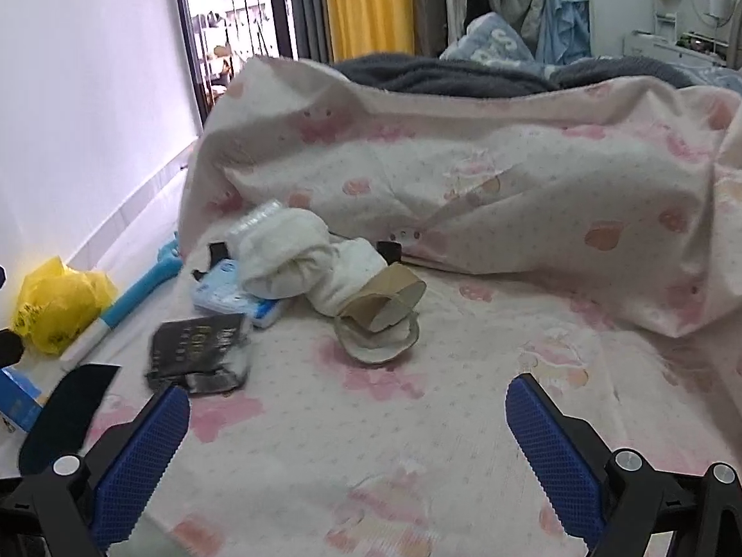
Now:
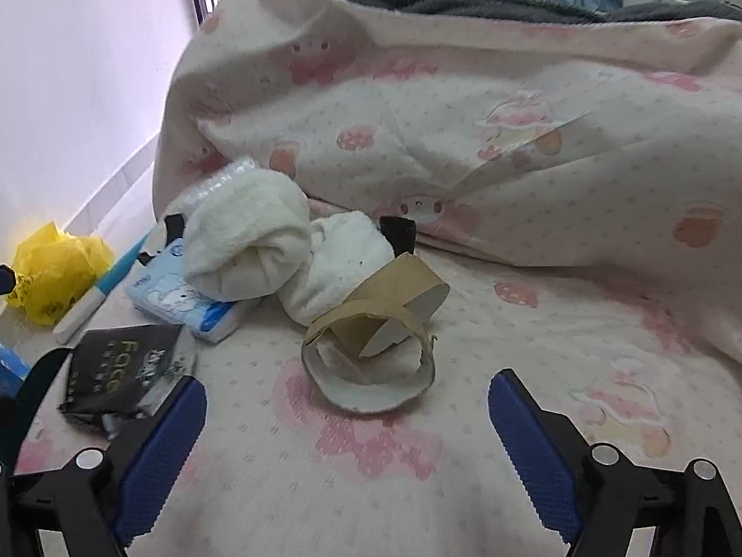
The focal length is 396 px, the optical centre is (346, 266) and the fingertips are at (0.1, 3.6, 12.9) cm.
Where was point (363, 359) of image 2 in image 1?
[371, 333]
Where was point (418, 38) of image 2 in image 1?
[401, 110]
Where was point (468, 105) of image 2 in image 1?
[436, 161]
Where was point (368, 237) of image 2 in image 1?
[370, 254]
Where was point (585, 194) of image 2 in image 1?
[517, 219]
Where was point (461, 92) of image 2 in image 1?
[432, 151]
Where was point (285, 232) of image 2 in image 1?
[317, 248]
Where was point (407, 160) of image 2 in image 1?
[394, 202]
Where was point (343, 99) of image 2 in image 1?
[345, 156]
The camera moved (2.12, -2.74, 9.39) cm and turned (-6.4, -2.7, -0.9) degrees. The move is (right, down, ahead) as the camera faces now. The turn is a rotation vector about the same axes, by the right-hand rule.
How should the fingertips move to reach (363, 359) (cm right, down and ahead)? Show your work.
In image 1: (371, 333)
Lens distortion: small
Without the rotation = (371, 333) rotated by (6.4, 2.7, 0.9) degrees = (389, 289)
Shift in y = 289 - 359 = -70 px
Pixels from centre = 289 - 266 = 23 px
Depth = (focal length * move down - pixels from centre * move ahead) / shift = (396 * (-2.74) - 23 * 9.39) / (-70) = (-1085.04 - 215.97) / (-70) = -1301.01 / (-70) = 18.6 cm
Right of the camera = (x - centre x) * depth / focal length = (363 - 346) * 18.6 / 396 = 0.8 cm
Down from the camera = (y - centre y) * depth / focal length = (359 - 266) * 18.6 / 396 = 4.4 cm
Offset = (right, down, depth) - fingertips = (0.8, 4.4, 18.6) - (0.1, 3.6, 12.9) = (0.7, 0.8, 5.7) cm
Between the fingers? no
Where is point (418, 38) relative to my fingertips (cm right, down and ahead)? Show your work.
In image 1: (401, 110)
Lens distortion: too large to triangulate
Estimated depth: about 24.5 cm
Right of the camera: about 5.2 cm
Down from the camera: about -16.2 cm
Offset = (right, down, depth) - fingertips = (5.2, -16.2, 24.5) - (0.1, 3.6, 12.9) = (5.1, -19.8, 11.6) cm
Between the fingers? no
